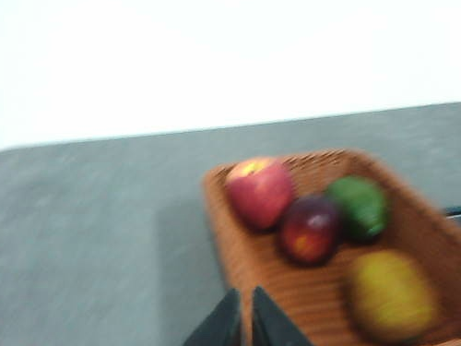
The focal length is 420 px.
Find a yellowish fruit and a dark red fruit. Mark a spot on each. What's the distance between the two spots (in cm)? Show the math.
Yellowish fruit: at (393, 297), depth ≈ 28.7 cm
Dark red fruit: at (312, 230), depth ≈ 35.9 cm
Gap in the image plane ≈ 6.0 cm
Depth gap = 35.9 − 28.7 = 7.2 cm
Total distance = √(gap in the image plane² + depth gap²) = √(6.0² + 7.2²) = 9.4 cm
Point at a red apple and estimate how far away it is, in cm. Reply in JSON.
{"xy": [260, 192], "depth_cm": 40.1}
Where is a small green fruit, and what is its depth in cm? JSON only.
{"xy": [359, 206], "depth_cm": 38.9}
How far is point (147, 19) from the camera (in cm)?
64.4
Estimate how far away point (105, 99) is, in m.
0.685
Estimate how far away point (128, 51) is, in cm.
65.9
